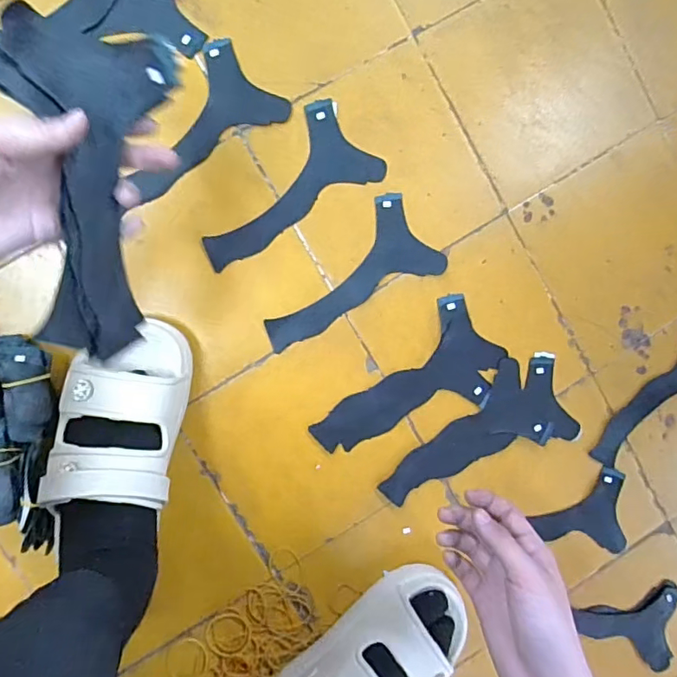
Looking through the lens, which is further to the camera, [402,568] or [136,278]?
[402,568]

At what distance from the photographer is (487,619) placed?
0.382 metres

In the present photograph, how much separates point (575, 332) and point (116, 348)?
0.455 m

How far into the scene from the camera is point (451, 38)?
516 millimetres

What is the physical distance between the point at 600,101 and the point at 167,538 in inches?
24.84

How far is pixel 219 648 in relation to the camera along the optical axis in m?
0.527

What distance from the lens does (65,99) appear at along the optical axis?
0.303m

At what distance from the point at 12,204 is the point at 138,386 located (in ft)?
0.606

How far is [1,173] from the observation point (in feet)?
0.913

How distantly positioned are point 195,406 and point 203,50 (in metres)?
0.338

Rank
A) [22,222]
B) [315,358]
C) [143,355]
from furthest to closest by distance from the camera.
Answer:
[315,358], [143,355], [22,222]

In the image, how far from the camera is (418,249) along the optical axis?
20.82 inches

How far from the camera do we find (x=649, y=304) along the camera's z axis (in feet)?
1.830

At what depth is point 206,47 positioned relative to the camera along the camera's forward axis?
1.587ft

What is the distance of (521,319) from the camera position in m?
0.547

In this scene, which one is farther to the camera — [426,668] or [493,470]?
[493,470]

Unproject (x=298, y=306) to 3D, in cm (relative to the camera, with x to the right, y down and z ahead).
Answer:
(-4.0, -3.2, 51.5)

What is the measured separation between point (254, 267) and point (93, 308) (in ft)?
0.638

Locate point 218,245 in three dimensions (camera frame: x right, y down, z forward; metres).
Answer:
(-0.116, -0.090, 0.502)

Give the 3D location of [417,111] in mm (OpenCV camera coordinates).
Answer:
(80, -228, 520)

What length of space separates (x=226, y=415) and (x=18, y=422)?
0.603ft

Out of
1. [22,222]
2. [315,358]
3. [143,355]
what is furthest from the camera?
[315,358]

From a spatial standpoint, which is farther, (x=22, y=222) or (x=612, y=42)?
(x=612, y=42)
